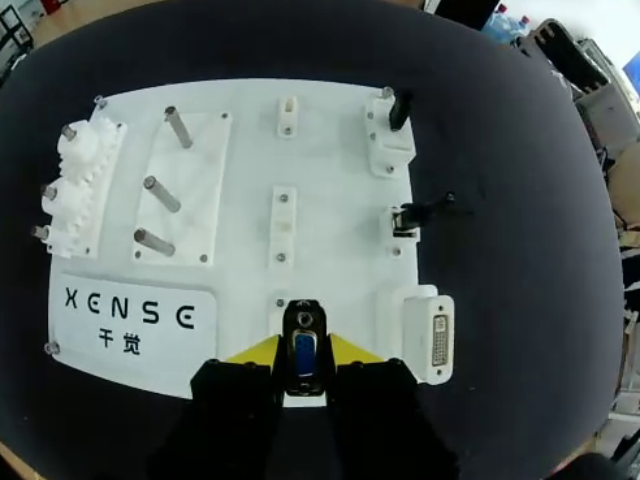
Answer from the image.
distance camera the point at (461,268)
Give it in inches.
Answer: 7.8 inches.
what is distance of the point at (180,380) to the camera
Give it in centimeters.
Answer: 14.9 centimeters.
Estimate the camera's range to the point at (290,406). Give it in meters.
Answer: 0.158 meters.
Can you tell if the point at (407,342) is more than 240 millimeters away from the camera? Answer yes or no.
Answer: No.
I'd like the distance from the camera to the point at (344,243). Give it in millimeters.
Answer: 184 millimeters.
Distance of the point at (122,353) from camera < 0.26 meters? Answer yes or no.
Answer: Yes.
